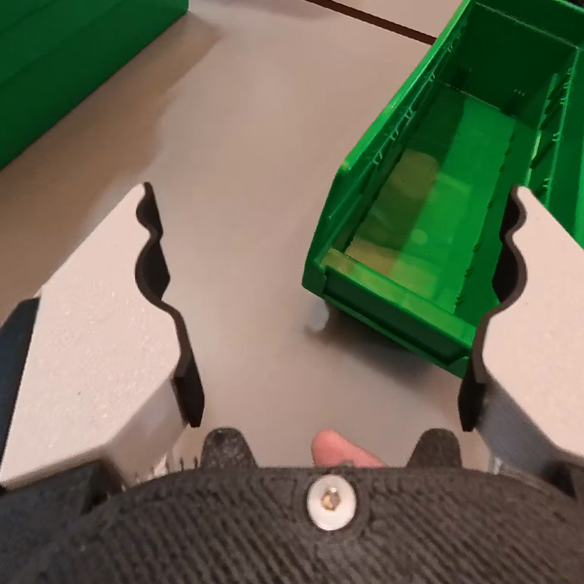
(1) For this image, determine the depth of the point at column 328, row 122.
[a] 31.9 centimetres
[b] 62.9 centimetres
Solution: a
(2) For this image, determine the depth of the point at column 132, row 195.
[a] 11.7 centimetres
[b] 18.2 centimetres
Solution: a
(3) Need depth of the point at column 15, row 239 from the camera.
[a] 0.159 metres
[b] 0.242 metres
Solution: b
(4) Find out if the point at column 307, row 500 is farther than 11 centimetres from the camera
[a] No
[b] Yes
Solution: a
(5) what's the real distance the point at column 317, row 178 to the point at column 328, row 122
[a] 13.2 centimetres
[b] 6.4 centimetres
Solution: b
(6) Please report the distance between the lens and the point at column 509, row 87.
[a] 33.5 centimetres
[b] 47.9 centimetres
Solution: a
